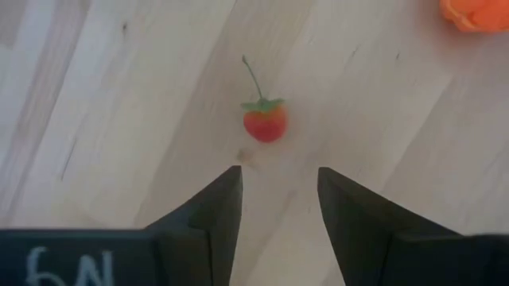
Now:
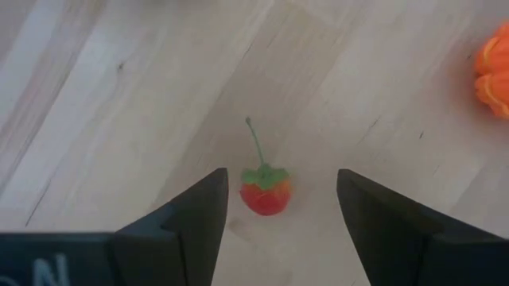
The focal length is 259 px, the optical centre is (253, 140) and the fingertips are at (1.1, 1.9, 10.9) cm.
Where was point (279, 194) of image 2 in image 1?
[278, 119]
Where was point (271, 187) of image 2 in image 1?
[270, 111]
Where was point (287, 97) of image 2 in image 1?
[276, 38]
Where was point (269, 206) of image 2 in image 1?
[270, 133]
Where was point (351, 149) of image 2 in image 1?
[337, 76]
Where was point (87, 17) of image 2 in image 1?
out of view
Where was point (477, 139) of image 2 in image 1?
[445, 54]
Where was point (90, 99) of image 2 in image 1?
[100, 62]
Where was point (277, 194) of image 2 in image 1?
[276, 120]
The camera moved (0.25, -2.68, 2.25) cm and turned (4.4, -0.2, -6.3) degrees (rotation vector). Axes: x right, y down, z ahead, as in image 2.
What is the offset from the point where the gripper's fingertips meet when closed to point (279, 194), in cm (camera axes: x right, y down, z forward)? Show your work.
Same point in image 1: (278, 119)
Lens distortion: small
Corrected for the turn = (278, 119) rotated by (-4.4, 0.2, 6.3) degrees = (280, 142)
Shift in y = 142 - 194 = -52 px
Pixels from centre = 142 - 140 = 2 px
Depth = (focal length * move down - pixels from centre * move ahead) / shift = (259 * (-2.68) - 2 * 2.25) / (-52) = (-694.12 - 4.5) / (-52) = -698.62 / (-52) = 13.4 cm
Right of the camera = (x - centre x) * depth / focal length = (279 - 253) * 13.4 / 259 = 1.3 cm
Down from the camera = (y - centre y) * depth / focal length = (194 - 140) * 13.4 / 259 = 2.8 cm
From the fingertips = (right, down, depth) - fingertips = (1.3, 2.8, 13.4) - (1.1, 1.9, 10.9) = (0.2, 0.9, 2.5) cm
Would the fingertips close on that exact spot? no
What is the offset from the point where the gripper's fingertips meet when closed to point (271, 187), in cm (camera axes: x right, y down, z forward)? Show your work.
Same point in image 1: (270, 111)
Lens distortion: small
Corrected for the turn = (270, 111) rotated by (-4.4, 0.2, 6.3) degrees = (273, 133)
Shift in y = 133 - 187 = -54 px
Pixels from centre = 133 - 140 = -7 px
Depth = (focal length * move down - pixels from centre * move ahead) / shift = (259 * (-2.68) - (-7) * 2.25) / (-54) = (-694.12 - (-15.75)) / (-54) = -678.37 / (-54) = 12.6 cm
Right of the camera = (x - centre x) * depth / focal length = (271 - 253) * 12.6 / 259 = 0.9 cm
Down from the camera = (y - centre y) * depth / focal length = (187 - 140) * 12.6 / 259 = 2.3 cm
From the fingertips = (right, down, depth) - fingertips = (0.9, 2.3, 12.6) - (1.1, 1.9, 10.9) = (-0.2, 0.4, 1.7) cm
Would the fingertips close on that exact spot? maybe
